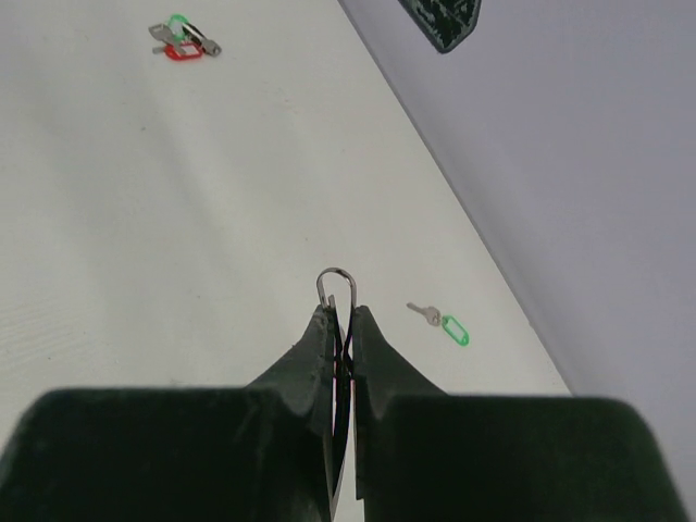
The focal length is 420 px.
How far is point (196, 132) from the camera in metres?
0.48

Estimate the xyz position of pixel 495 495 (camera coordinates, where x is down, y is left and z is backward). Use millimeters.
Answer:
(16, -10, -30)

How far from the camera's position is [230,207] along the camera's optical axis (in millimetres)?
461

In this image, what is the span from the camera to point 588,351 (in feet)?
2.05

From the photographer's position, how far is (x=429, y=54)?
2.255ft

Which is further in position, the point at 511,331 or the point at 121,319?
the point at 511,331

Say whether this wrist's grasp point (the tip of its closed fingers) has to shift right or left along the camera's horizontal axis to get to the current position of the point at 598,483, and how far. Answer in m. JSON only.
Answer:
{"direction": "right", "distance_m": 0.019}

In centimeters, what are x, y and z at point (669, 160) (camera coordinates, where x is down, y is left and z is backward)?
(-12.3, -37.8, -49.6)

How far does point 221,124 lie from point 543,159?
44.1 centimetres

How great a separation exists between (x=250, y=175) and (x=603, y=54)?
45.5 cm

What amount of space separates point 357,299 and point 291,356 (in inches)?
15.73

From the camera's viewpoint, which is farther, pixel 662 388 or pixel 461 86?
pixel 461 86

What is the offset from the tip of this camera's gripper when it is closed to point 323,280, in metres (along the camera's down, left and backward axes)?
(0.001, 0.028, -0.335)

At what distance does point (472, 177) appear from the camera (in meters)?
0.69

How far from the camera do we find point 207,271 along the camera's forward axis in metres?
0.42

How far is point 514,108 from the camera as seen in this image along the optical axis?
61.1 cm

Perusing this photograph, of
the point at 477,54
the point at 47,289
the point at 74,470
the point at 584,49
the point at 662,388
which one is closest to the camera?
the point at 74,470

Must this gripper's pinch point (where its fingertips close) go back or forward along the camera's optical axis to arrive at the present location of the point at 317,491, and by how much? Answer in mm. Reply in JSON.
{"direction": "back", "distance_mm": 81}

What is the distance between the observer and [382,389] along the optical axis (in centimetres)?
7.7

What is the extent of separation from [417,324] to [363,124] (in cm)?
31.6

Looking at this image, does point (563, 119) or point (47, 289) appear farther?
point (563, 119)

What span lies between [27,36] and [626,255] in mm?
735

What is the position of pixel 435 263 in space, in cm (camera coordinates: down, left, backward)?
(0.0, -12.1, -59.5)

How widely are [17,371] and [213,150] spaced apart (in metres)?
0.28

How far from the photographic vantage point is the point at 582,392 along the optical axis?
636 mm

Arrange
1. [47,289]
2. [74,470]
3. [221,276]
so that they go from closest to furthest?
[74,470]
[47,289]
[221,276]

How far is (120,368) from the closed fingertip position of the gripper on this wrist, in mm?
276
